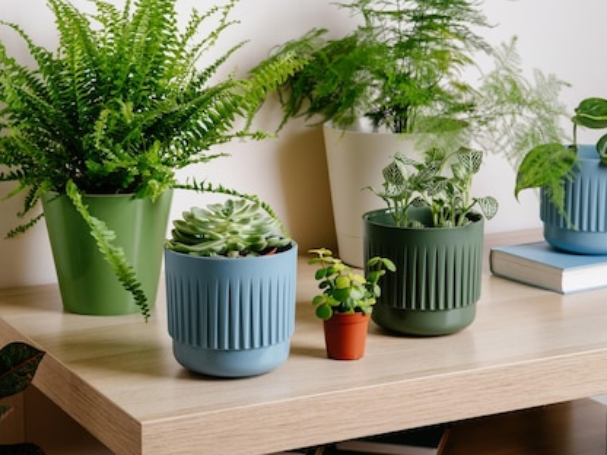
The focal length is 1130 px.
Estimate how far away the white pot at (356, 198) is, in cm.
146.7
